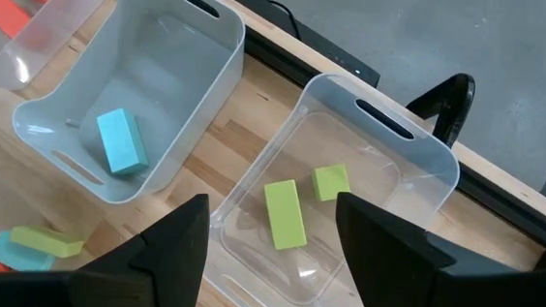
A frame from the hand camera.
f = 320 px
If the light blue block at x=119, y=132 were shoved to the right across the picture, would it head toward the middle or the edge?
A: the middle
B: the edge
A
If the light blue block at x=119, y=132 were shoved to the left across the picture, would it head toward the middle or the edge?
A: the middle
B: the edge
B
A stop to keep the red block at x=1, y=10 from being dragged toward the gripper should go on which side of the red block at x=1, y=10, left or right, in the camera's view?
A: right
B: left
A
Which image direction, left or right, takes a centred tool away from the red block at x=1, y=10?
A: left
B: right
B
